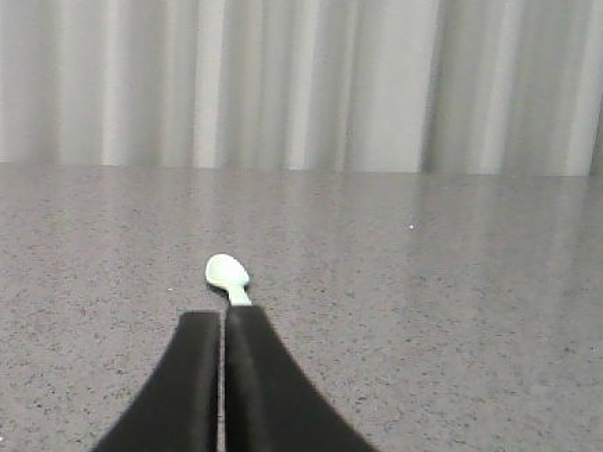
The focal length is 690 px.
**How far do the arm's fingertips sit from the spoon at (225, 272)? No need to be exact. Tell me briefly.**
Close to 397 millimeters.

